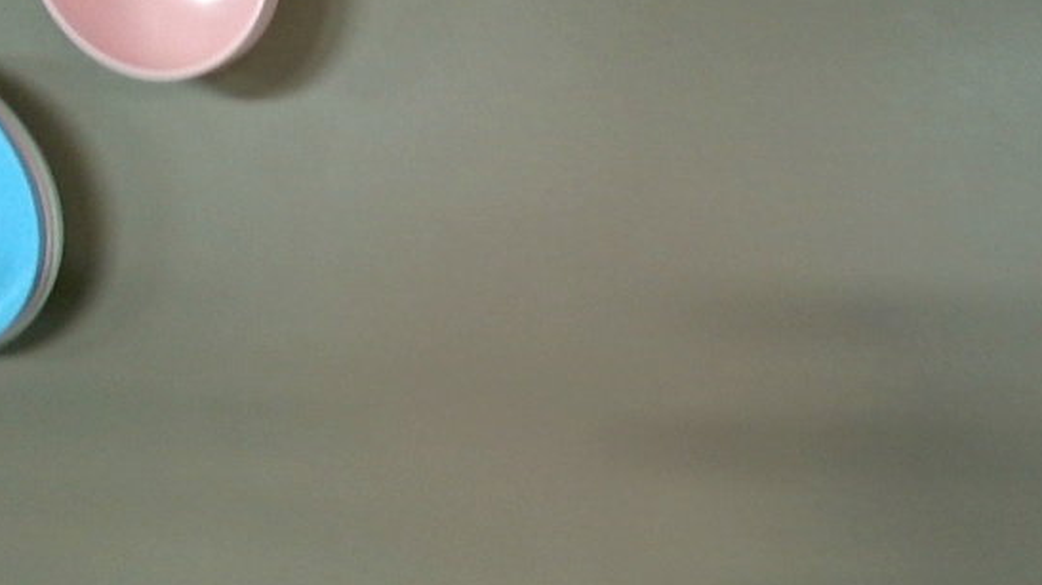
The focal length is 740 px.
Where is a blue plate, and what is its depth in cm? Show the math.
Location: (6, 191)
Edge pixels: (9, 111), (9, 340)
Apparent size = 340 - 111 = 229 px
Real size ≈ 14.2 cm
Depth = focal length * real size / apparent size = 740 * 14.2 / 229 = 45.9 cm
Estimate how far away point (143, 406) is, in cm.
51.6
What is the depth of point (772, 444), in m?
0.496
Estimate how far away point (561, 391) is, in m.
0.493
